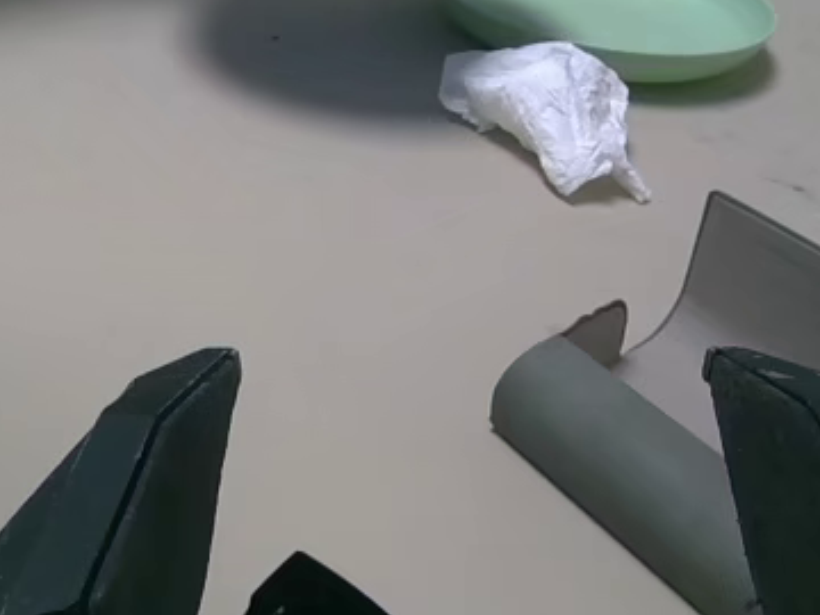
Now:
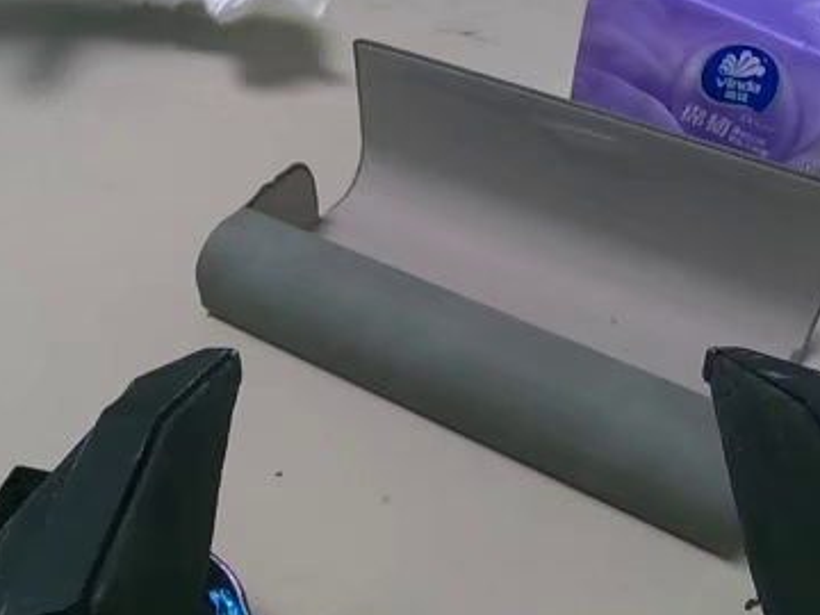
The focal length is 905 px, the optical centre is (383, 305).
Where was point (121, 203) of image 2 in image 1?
[425, 288]
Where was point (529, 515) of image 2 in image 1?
out of view
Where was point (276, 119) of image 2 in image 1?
[588, 237]
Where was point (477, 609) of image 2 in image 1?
out of view
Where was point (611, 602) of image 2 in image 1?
out of view
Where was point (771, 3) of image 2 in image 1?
out of view
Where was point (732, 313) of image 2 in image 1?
out of view
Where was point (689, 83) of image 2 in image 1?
out of view
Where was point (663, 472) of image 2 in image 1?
out of view
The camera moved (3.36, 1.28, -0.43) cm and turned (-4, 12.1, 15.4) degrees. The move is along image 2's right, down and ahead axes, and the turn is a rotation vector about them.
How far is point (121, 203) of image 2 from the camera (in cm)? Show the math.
In image 1: (425, 288)
Lens distortion: small
Corrected for the turn = (425, 288) rotated by (4, -12.1, -15.4) degrees = (220, 240)
Shift in x = 220 - 121 = 99 px
Pixels from centre = 220 - 383 = -163 px
Depth = (focal length * move right - pixels from centre * move ahead) / shift = (905 * 3.36 - (-163) * (-0.43)) / 99 = (3040.8 - 70.09) / 99 = 2970.71 / 99 = 30.0 cm
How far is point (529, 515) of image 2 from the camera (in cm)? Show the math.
In image 1: out of view, so can't triangulate
Estimated depth ~ 21.0 cm
